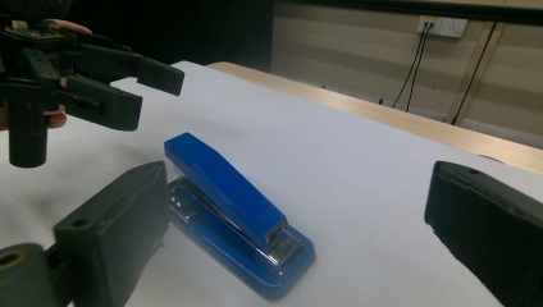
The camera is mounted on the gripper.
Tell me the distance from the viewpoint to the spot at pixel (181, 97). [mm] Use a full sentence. Measured from the camera, the spot at pixel (181, 97) is 427 millimetres away.
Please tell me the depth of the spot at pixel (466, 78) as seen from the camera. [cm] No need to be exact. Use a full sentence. The estimated depth of the spot at pixel (466, 78) from the camera is 120 centimetres.
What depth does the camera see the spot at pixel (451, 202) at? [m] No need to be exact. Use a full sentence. From where the picture was taken, the spot at pixel (451, 202) is about 0.08 metres away.
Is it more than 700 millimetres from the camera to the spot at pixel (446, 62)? yes
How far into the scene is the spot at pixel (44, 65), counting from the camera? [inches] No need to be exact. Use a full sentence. The spot at pixel (44, 65) lies at roughly 6 inches from the camera.
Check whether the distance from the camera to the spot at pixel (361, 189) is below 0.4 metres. yes
